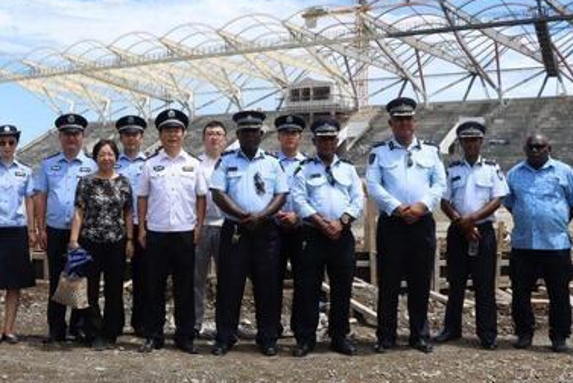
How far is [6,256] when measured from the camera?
22.1ft

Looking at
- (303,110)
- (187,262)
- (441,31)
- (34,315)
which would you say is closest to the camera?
(187,262)

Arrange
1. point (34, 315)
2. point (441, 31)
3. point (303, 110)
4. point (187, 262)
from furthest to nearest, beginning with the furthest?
1. point (303, 110)
2. point (441, 31)
3. point (34, 315)
4. point (187, 262)

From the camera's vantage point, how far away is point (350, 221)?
22.0 feet

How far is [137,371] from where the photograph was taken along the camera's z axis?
19.3ft

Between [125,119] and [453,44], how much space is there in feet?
138

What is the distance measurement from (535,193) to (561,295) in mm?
833

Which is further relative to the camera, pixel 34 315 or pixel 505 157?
pixel 505 157

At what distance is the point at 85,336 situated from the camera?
685 cm

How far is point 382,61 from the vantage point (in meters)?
50.2

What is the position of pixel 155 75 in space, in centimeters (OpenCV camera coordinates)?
(-815, -726, 5412)

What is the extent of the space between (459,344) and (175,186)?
107 inches

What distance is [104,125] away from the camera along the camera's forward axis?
205 feet

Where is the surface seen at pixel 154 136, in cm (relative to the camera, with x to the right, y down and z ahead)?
(-900, -378, 5913)

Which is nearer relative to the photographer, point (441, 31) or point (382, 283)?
point (382, 283)

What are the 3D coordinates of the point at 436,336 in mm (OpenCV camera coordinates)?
(1274, 1233, 7636)

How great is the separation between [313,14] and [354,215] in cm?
3792

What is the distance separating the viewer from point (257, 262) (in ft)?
21.8

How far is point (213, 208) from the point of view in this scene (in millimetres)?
7277

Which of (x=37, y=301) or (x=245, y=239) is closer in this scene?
(x=245, y=239)

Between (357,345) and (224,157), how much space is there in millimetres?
1887

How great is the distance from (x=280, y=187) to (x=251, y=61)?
44240mm

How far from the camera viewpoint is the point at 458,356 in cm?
682
